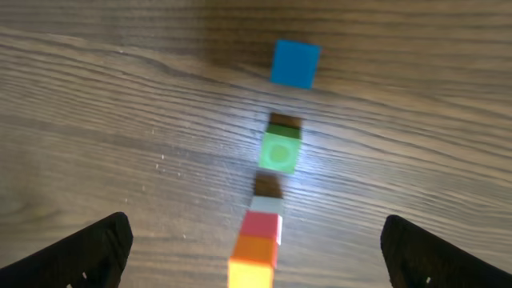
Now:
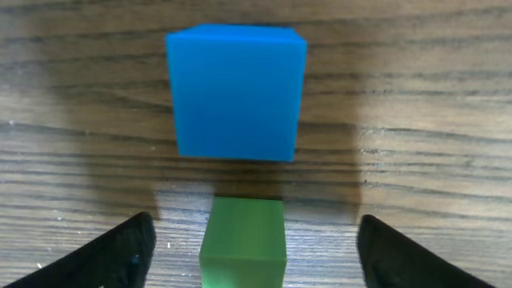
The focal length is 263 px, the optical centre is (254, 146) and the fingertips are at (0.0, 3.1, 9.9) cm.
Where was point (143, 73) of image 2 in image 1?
[253, 58]
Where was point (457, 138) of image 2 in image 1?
[385, 106]
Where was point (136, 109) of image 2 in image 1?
[246, 73]
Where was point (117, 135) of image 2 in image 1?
[233, 84]
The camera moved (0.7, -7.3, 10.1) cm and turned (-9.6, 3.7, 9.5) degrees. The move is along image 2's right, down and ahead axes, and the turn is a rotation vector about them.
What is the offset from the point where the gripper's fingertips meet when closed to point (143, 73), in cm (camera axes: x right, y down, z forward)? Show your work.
Match in image 1: (253, 58)
Lens distortion: small
Corrected for the turn = (253, 58) rotated by (9.6, -3.7, -9.5) degrees = (216, 8)
Disparity in x = 216 - 143 = 73 px
Pixels from centre = 216 - 254 = -38 px
Depth = (focal length * move right - pixels from centre * move ahead) / disparity = (263 * 0.7 - (-38) * 10.1) / 73 = (184.1 - (-383.8)) / 73 = 567.9 / 73 = 7.8 cm
Right of the camera = (x - centre x) * depth / focal length = (143 - 254) * 7.8 / 263 = -3.3 cm
Down from the camera = (y - centre y) * depth / focal length = (73 - 146) * 7.8 / 263 = -2.2 cm
Offset = (right, down, depth) - fingertips = (-3.3, -2.2, 7.8) - (0.0, 3.1, 9.9) = (-3.3, -5.3, -2.1) cm
Between the fingers? no
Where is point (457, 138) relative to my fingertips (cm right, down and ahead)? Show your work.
Match in image 1: (385, 106)
Lens distortion: small
Corrected for the turn = (385, 106) rotated by (9.6, -3.7, -9.5) degrees = (358, 41)
Disparity in x = 358 - 457 = -99 px
Pixels from centre = 358 - 254 = 104 px
Depth = (focal length * move right - pixels from centre * move ahead) / disparity = (263 * 0.7 - 104 * 10.1) / (-99) = (184.1 - 1050.4) / (-99) = -866.3 / (-99) = 8.8 cm
Right of the camera = (x - centre x) * depth / focal length = (457 - 254) * 8.8 / 263 = 6.8 cm
Down from the camera = (y - centre y) * depth / focal length = (138 - 146) * 8.8 / 263 = -0.3 cm
Offset = (right, down, depth) - fingertips = (6.8, -0.3, 8.8) - (0.0, 3.1, 9.9) = (6.8, -3.4, -1.1) cm
Between the fingers? no
